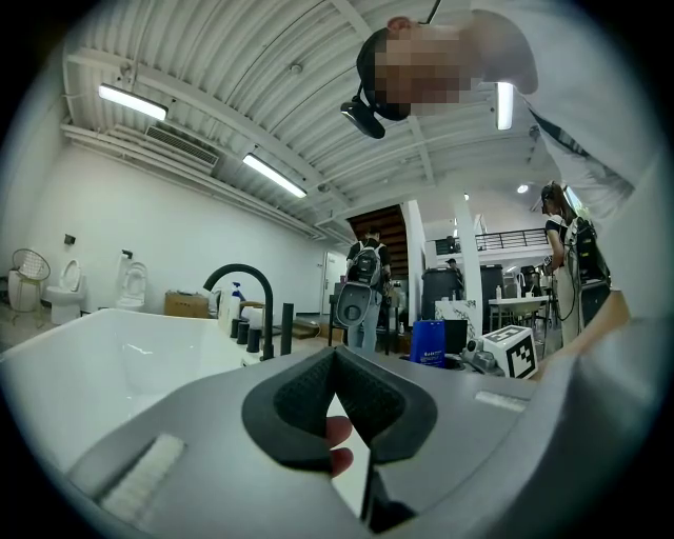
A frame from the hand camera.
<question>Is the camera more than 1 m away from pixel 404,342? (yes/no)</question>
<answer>Yes</answer>
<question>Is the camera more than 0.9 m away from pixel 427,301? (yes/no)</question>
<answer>Yes</answer>
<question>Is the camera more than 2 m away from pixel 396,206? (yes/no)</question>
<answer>Yes</answer>
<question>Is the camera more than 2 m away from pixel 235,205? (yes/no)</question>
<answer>Yes</answer>
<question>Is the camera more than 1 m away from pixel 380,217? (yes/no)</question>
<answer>Yes</answer>
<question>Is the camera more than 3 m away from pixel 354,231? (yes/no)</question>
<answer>Yes</answer>
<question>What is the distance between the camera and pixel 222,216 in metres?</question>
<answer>2.68 m</answer>
